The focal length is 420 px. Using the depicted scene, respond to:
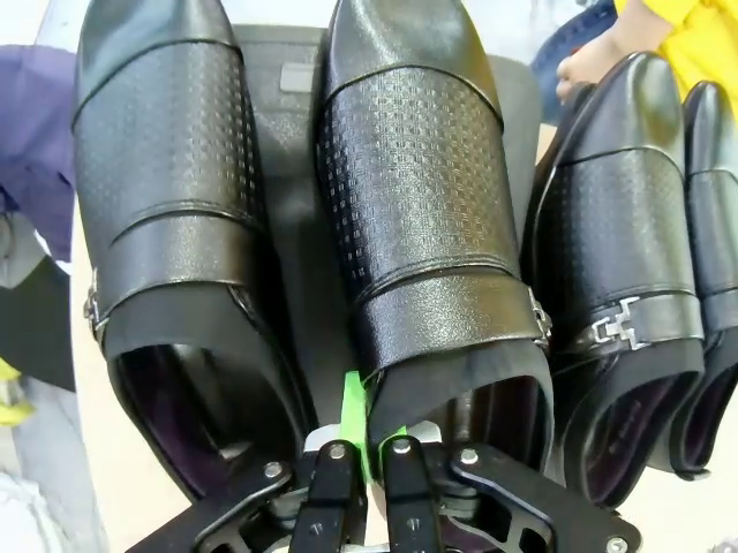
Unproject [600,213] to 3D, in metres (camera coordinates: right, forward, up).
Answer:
(0.111, 0.183, 0.034)

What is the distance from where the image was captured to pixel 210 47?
141mm

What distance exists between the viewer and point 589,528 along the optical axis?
7.2cm

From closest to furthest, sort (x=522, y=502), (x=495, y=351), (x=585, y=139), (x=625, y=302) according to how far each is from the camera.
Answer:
(x=522, y=502), (x=495, y=351), (x=625, y=302), (x=585, y=139)

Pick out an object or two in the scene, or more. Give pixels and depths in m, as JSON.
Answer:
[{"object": "stand", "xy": [295, 138], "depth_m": 0.184}]

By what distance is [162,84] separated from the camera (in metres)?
0.134

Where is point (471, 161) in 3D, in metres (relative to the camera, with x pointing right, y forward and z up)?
(0.033, 0.134, 0.040)

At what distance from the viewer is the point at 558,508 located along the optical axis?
0.079 m

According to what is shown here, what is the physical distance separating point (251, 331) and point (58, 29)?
167.1cm

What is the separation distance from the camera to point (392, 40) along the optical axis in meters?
0.136

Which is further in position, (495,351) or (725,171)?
(725,171)

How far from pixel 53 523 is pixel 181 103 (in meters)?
1.801

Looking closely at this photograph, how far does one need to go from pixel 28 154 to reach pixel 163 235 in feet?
1.908

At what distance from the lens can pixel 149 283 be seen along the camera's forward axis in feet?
0.390

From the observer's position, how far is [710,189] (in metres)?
0.190

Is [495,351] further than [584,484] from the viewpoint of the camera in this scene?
No

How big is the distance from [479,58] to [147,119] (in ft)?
0.430

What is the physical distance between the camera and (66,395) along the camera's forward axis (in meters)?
1.089
